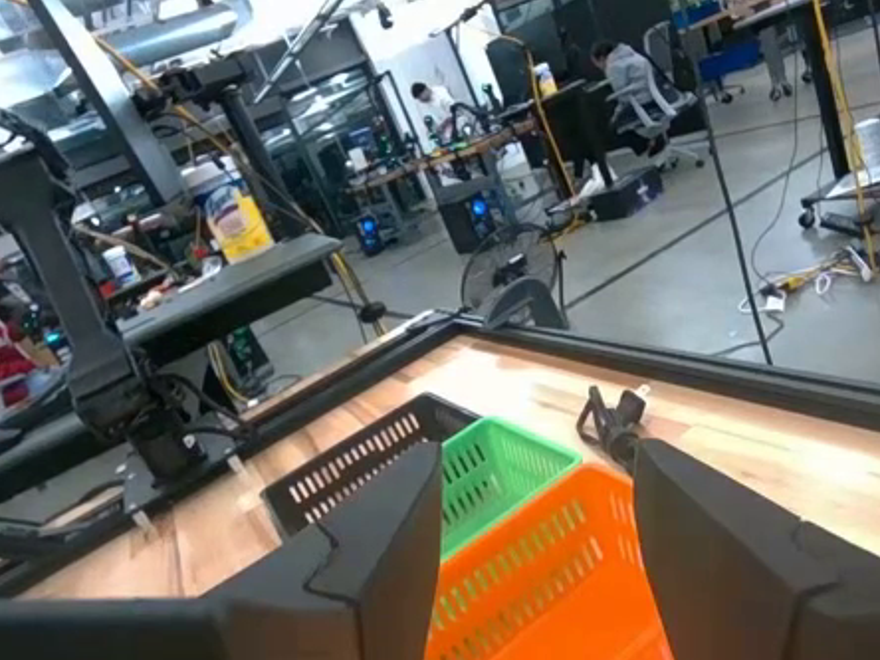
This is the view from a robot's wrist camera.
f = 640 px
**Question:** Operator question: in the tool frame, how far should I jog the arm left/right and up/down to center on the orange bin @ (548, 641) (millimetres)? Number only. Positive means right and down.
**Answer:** (22, 186)

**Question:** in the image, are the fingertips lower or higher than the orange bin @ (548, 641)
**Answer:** higher

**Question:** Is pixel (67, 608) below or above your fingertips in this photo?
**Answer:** below

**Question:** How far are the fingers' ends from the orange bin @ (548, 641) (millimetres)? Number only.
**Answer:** 240

